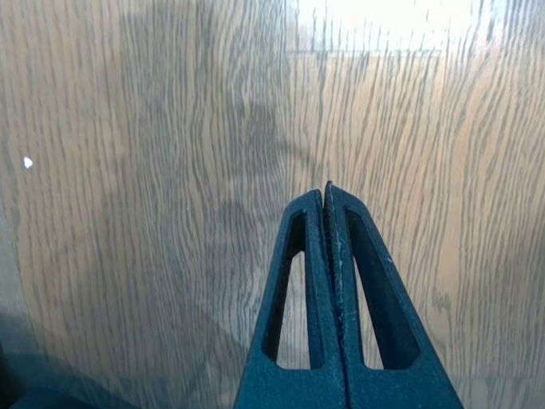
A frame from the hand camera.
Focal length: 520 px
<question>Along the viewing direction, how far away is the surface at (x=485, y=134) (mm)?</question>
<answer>425 mm</answer>
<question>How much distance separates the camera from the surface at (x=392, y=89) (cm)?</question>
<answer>41.5 cm</answer>
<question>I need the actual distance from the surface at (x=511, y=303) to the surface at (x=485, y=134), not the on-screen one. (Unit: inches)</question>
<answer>6.3 in</answer>
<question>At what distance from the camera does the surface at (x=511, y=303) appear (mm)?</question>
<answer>464 mm</answer>
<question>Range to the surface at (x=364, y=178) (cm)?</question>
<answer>44.0 cm</answer>
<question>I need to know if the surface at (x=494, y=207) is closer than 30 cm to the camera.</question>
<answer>no</answer>
